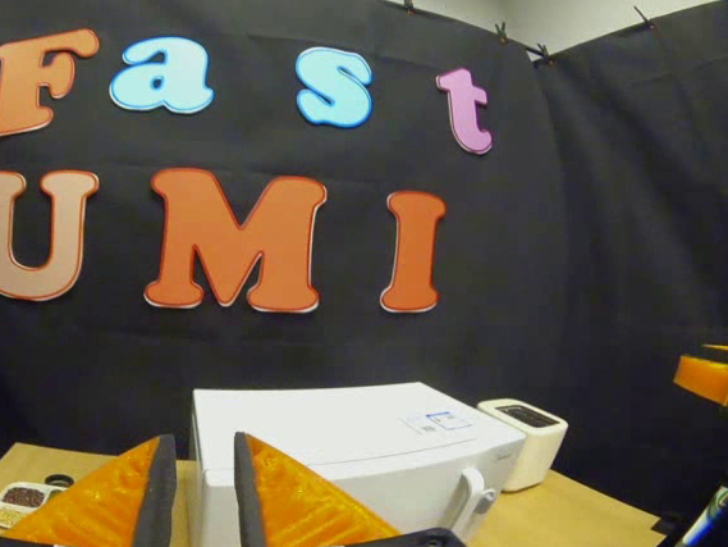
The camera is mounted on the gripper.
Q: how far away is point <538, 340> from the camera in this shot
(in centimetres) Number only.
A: 114.6
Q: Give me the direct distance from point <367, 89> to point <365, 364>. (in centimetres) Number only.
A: 73.7
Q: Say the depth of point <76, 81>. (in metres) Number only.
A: 0.640
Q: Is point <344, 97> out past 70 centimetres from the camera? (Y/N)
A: Y
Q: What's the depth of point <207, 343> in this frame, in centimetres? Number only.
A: 79.2
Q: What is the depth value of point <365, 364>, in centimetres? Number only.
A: 93.4
